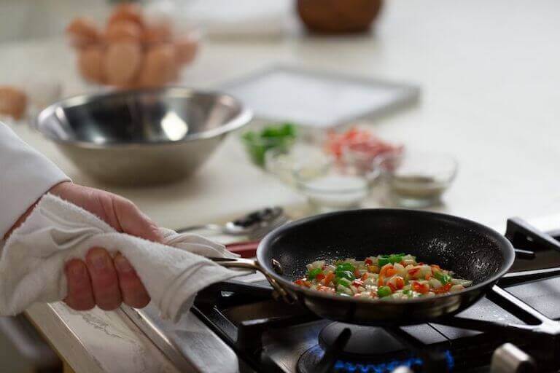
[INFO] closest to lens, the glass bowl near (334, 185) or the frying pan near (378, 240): The frying pan
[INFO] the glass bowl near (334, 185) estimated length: 8 cm
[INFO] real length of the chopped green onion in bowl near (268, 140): 6 cm
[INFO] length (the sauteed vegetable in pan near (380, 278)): 14 cm
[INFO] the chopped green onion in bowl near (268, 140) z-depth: 163 cm
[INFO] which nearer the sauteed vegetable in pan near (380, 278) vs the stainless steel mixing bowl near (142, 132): The sauteed vegetable in pan
